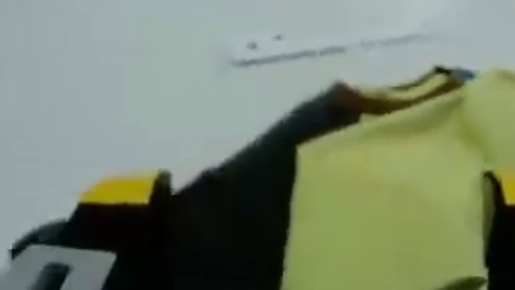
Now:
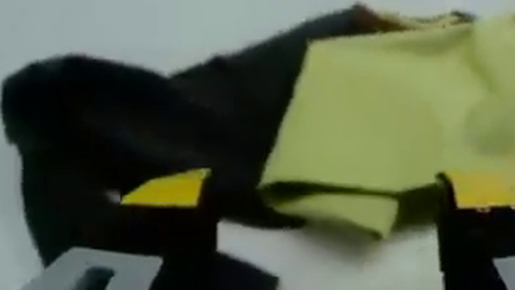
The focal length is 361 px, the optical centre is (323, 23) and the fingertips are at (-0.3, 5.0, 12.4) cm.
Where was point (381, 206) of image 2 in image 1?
out of view
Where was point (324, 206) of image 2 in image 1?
out of view
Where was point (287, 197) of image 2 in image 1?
out of view
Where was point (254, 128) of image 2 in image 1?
[261, 253]
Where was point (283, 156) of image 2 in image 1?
[295, 285]
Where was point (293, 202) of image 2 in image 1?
out of view
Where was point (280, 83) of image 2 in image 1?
[275, 203]
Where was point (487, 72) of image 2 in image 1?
[481, 140]
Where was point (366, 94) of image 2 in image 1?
[362, 198]
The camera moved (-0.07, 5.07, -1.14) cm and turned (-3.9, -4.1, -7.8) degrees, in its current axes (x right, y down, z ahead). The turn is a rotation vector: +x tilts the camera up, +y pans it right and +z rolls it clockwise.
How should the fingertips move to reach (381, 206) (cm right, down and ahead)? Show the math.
In image 1: out of view, so can't triangulate
Estimated depth ≈ 14.6 cm
Right of the camera ≈ 2.6 cm
Down from the camera ≈ 8.2 cm
Offset = (right, down, depth) − fingertips = (2.6, 8.2, 14.6) − (-0.3, 5.0, 12.4) = (2.9, 3.2, 2.2) cm
Is that point where the fingertips would close? no
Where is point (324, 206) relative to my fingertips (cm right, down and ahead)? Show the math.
In image 1: out of view, so can't triangulate
Estimated depth ≈ 14.5 cm
Right of the camera ≈ 0.0 cm
Down from the camera ≈ 8.1 cm
Offset = (right, down, depth) − fingertips = (0.0, 8.1, 14.5) − (-0.3, 5.0, 12.4) = (0.3, 3.1, 2.1) cm
Is that point where the fingertips would close? no
